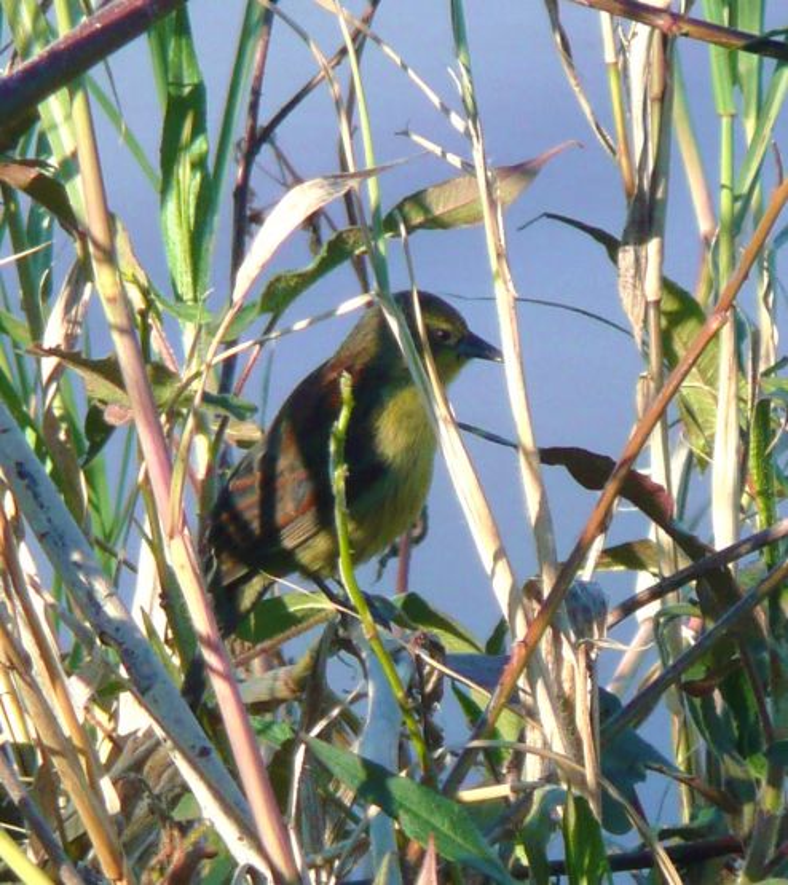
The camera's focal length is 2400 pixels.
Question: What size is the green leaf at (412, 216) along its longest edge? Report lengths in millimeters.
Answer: 132 millimeters

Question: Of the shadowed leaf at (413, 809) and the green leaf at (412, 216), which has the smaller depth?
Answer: The shadowed leaf

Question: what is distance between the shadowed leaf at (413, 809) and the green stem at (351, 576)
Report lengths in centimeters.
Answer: 7.9 centimeters

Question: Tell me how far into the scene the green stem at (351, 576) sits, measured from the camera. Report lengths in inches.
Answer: 31.4 inches

